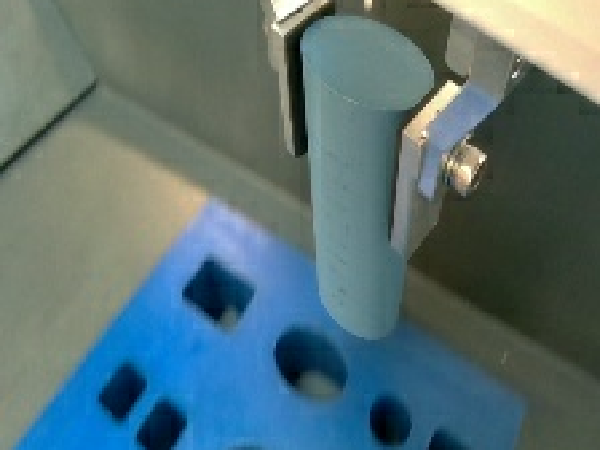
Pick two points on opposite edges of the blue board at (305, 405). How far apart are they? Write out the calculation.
Physical size: about 26.5 cm
Opposite edges: (52, 405), (520, 405)
Apparent size = 520 - 52 = 468 px
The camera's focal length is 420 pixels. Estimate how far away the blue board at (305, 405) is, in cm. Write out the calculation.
Distance from the camera = focal length * physical size / apparent size = 420 * 26.5 / 468 = 23.8 cm
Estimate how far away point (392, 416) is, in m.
0.241
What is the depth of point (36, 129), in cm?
42.8
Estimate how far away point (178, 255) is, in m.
0.285
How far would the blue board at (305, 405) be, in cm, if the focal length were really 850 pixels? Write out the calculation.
Distance from the camera = focal length * physical size / apparent size = 850 * 26.5 / 468 = 48.1 cm
